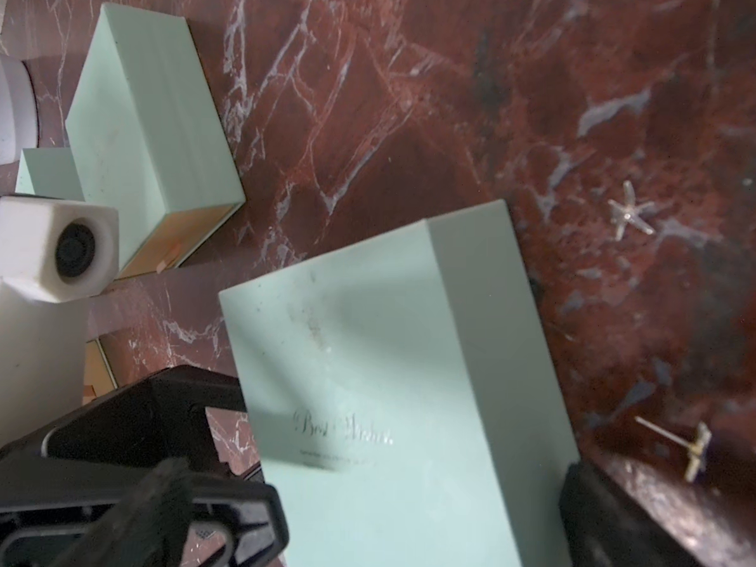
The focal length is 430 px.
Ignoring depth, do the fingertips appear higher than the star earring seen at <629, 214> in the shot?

no

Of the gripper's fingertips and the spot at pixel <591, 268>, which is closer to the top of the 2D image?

the spot at pixel <591, 268>

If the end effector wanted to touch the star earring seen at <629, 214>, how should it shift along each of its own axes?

right by 5.6 centimetres; up by 5.0 centimetres; forward by 2.3 centimetres

